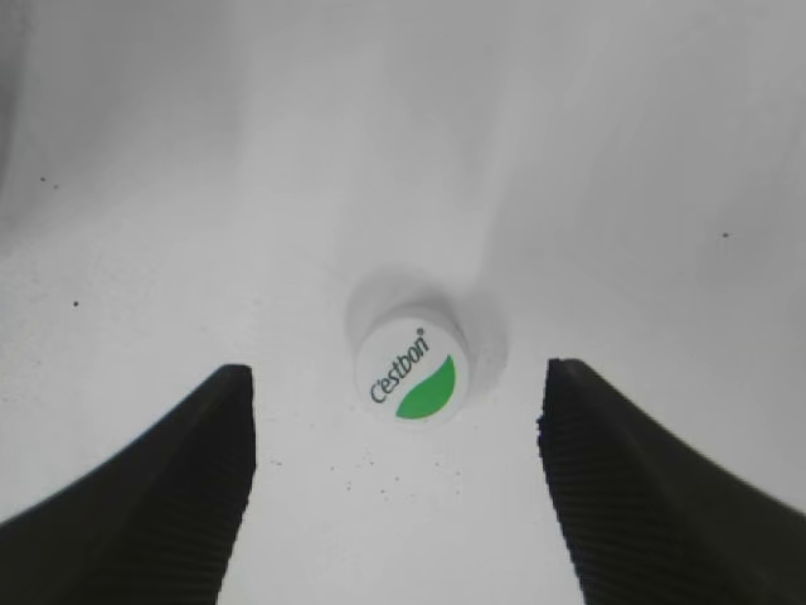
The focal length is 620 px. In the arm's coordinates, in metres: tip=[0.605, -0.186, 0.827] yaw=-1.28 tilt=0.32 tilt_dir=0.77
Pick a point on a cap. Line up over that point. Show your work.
Cap: pixel (413, 367)
Spot straight below the gripper: (417, 364)
Offset right in the picture: about 0.000 m
Offset up in the picture: about -0.001 m
Picture right, in the arm's axes = (cos(yaw), sin(yaw)) = (cos(-1.28), sin(-1.28)) = (0.287, -0.958)
Picture up, in the arm's axes = (-sin(yaw), cos(yaw)) = (0.958, 0.287)
Move = offset right * picture right + offset up * picture up = 0.000 * (0.287, -0.958) + (-0.001) * (0.958, 0.287) = (-0.001, 0.000) m
Target = tip + move = (0.605, -0.186) + (-0.001, 0.000) = (0.604, -0.186) m
Distance to move = sqrt((-0.001)^2 + 0.000^2) = 0.001 m
Lined up before the move (within 0.02 m)? 0.001 < 0.02, so yes
